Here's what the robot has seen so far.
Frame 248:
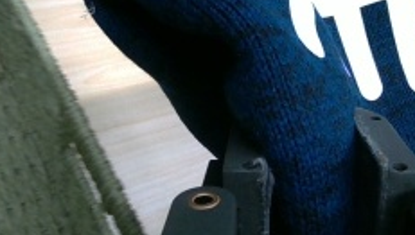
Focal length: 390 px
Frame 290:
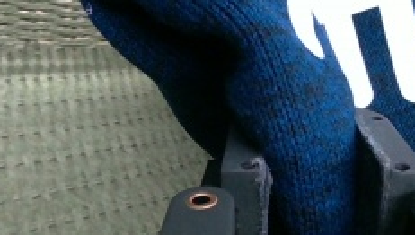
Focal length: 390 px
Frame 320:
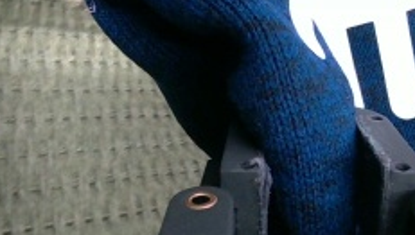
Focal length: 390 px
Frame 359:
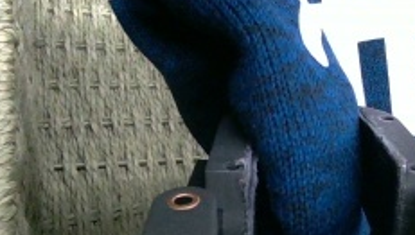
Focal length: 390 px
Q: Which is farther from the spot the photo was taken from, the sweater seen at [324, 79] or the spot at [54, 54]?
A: The spot at [54, 54]
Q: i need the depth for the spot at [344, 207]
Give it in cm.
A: 8.1 centimeters
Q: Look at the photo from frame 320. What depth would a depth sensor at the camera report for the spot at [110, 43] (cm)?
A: 34.4 centimeters
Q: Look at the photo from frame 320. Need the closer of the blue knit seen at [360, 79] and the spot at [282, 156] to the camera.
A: The spot at [282, 156]
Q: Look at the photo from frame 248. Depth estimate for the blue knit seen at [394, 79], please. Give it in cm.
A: 11.2 centimeters
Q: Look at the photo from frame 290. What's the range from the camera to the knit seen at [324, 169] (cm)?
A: 8.0 centimeters
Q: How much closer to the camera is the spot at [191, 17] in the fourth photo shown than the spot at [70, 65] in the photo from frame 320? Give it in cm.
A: 23.2 centimeters
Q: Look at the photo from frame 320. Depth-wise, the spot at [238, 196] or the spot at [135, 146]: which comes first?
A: The spot at [238, 196]
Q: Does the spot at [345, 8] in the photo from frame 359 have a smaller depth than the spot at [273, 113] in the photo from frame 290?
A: Nope
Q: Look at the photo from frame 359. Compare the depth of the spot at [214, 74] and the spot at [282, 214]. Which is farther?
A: The spot at [214, 74]
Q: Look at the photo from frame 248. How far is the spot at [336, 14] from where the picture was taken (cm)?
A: 10.5 centimeters
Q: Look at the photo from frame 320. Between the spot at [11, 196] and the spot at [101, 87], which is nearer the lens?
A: The spot at [11, 196]
